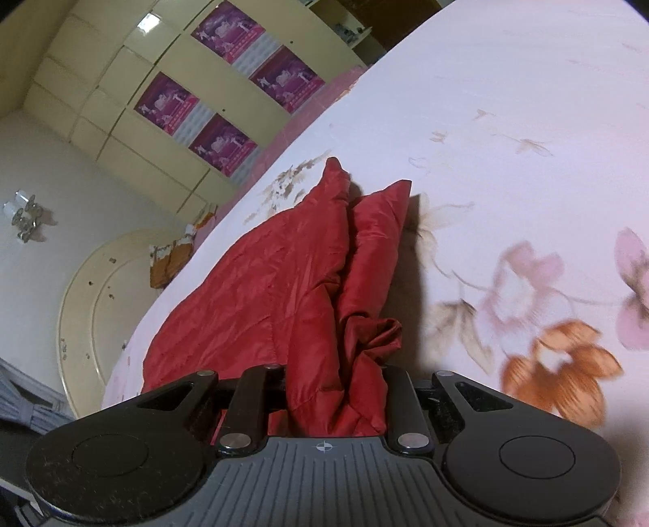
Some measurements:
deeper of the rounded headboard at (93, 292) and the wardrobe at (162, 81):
wardrobe
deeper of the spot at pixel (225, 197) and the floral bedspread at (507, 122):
spot at pixel (225, 197)
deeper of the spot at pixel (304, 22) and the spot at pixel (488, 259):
spot at pixel (304, 22)
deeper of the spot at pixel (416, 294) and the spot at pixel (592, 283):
spot at pixel (416, 294)
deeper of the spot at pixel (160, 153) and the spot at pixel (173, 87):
spot at pixel (160, 153)
